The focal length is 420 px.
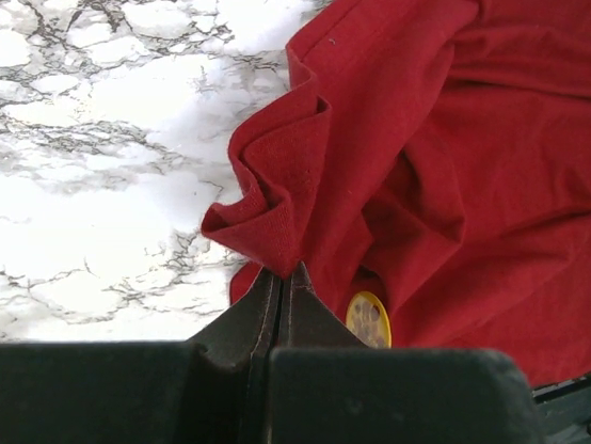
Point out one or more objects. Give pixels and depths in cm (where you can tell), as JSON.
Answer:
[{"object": "clothing", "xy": [472, 147], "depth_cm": 32.8}, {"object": "brooch", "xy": [368, 318]}]

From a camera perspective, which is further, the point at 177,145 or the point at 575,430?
the point at 575,430

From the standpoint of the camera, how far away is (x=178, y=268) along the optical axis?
12.22 inches

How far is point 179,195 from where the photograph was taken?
0.297 m

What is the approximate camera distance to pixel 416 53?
264 mm

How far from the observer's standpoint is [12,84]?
0.846 ft

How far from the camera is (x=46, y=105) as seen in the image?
0.869 feet

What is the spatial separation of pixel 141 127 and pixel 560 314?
408 millimetres

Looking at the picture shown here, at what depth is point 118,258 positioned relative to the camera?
299mm

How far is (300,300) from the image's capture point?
0.338 feet

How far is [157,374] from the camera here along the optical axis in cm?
3.3

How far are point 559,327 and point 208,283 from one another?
0.339 m

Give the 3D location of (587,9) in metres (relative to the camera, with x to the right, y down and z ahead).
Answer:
(0.232, -0.169, 0.321)

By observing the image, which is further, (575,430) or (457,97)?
(575,430)

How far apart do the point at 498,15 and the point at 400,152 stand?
0.127 meters

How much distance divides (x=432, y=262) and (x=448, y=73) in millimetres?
140

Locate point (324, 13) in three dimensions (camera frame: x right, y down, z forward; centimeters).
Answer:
(1.8, -13.0, 25.7)

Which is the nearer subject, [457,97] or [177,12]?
[177,12]
